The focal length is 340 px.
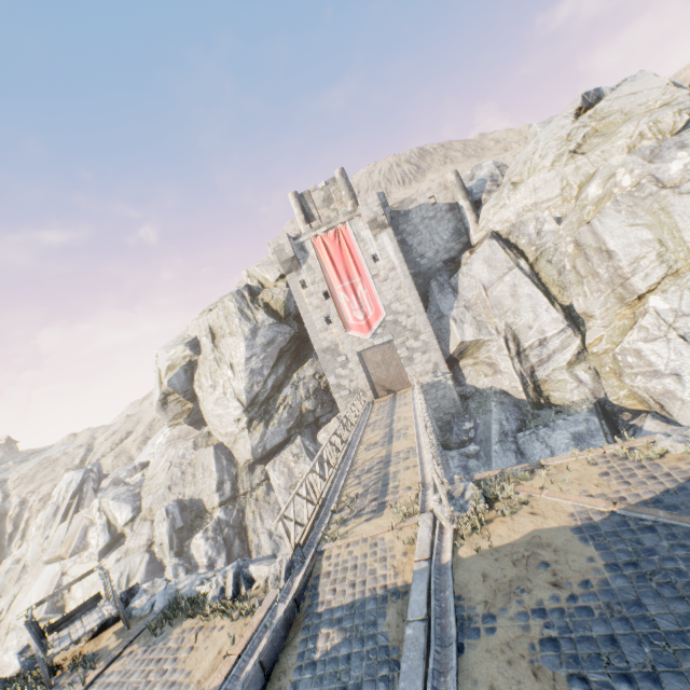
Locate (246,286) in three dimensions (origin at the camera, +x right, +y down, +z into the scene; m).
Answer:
(-9.06, -5.40, 31.69)

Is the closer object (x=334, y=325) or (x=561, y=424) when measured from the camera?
(x=561, y=424)

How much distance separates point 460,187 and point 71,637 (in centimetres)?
3164

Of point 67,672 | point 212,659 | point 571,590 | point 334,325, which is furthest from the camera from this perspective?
point 334,325

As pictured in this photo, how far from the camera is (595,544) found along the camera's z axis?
6.07 m

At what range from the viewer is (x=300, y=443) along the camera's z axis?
92.3 feet

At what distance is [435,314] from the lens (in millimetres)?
27844

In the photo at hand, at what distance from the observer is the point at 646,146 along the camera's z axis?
58.7 ft

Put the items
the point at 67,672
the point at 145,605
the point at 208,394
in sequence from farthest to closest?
the point at 208,394 > the point at 145,605 > the point at 67,672

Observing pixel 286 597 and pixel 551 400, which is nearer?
pixel 286 597

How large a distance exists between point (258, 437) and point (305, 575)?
20.6 meters

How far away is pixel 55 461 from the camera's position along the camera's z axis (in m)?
53.2

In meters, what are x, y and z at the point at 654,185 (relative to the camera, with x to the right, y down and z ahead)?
(15.32, -7.86, 17.05)

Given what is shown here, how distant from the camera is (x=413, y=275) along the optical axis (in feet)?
94.8

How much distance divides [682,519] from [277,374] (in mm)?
25568

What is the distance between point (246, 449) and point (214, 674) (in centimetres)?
2272

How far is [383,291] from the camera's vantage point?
26.5m

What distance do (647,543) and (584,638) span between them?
2138 mm

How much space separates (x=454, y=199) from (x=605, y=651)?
2886 centimetres

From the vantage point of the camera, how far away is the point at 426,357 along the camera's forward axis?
26219 mm

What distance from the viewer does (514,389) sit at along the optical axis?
2283 cm

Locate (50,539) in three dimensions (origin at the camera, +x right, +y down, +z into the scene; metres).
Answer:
(-27.10, 17.88, 31.70)

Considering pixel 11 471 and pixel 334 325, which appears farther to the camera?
pixel 11 471
